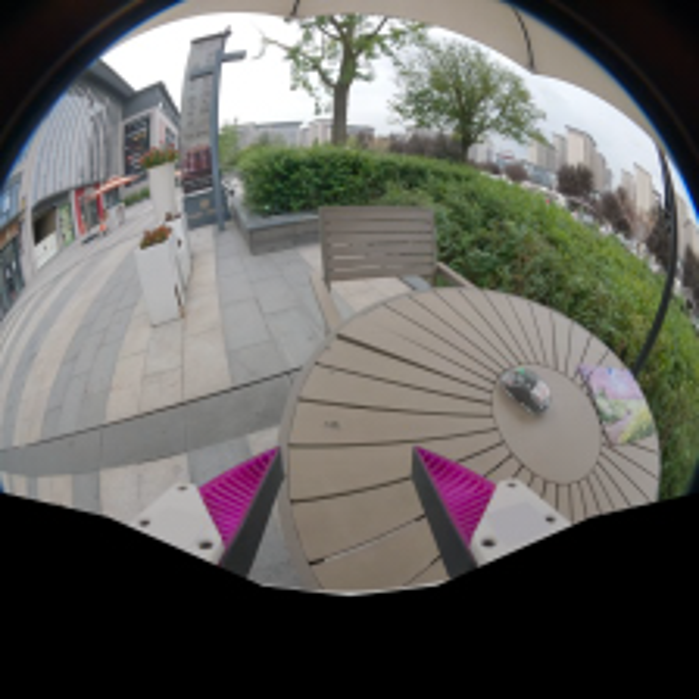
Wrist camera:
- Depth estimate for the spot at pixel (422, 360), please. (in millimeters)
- The depth is 445 millimeters.
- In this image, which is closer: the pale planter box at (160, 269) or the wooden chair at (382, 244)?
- Should be the wooden chair.
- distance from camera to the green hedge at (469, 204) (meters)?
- The camera is 2.383 meters from the green hedge at (469, 204).
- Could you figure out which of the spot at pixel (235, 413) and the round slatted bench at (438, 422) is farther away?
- The spot at pixel (235, 413), it's more distant.
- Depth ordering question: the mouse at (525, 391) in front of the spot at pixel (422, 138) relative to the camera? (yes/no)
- Yes
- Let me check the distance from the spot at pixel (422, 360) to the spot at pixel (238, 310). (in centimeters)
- Just about 189.7 centimeters.
